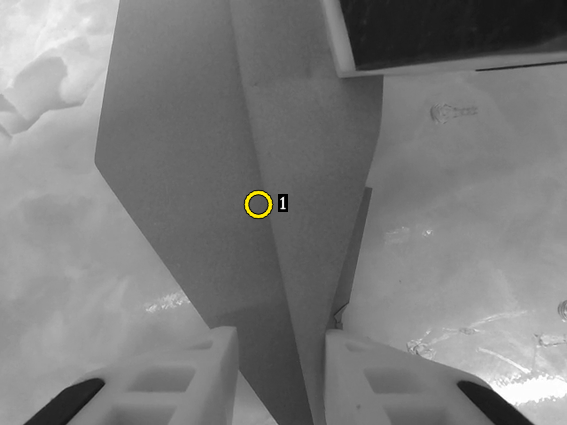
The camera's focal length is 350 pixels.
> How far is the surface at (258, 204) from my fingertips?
44 mm.
